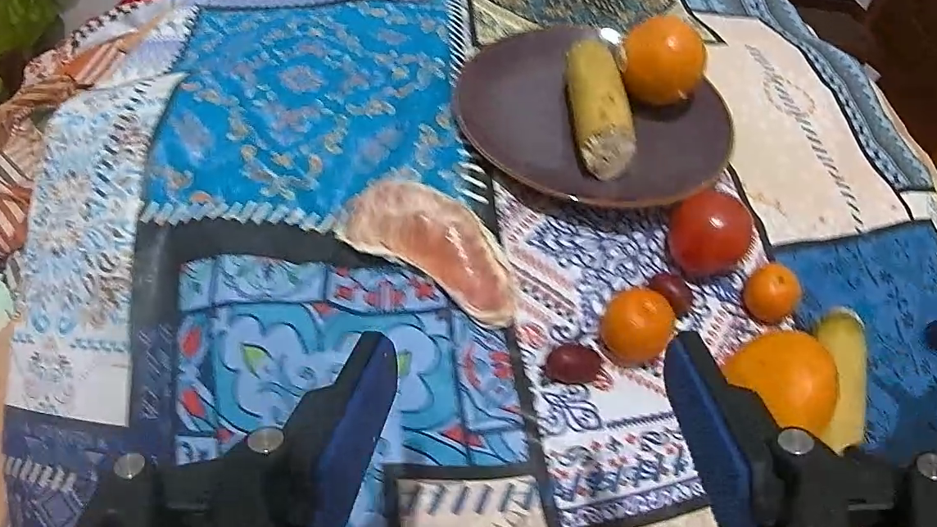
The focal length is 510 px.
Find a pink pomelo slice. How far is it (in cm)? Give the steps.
Position in the image: (442, 243)
Opposite edges: (423, 274), (465, 204)
Size in pixels = √((465 − 423)² + (274 − 204)²) = 82 px
Actual size ≈ 4.3 cm
Depth = focal length × actual size / size in pixels = 510 × 4.3 / 82 = 26.7 cm
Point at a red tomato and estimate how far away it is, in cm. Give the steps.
Position in the image: (709, 231)
Opposite edges: (702, 190), (718, 276)
Size in pixels = √((718 − 702)² + (276 − 190)²) = 87 px
Actual size ≈ 4.8 cm
Depth = focal length × actual size / size in pixels = 510 × 4.8 / 87 = 28.1 cm
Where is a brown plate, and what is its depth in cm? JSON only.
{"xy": [522, 124], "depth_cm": 33.0}
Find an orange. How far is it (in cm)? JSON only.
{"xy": [663, 59], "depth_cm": 32.4}
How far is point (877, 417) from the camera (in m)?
0.230
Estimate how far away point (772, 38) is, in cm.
46.4
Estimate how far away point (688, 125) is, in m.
0.348
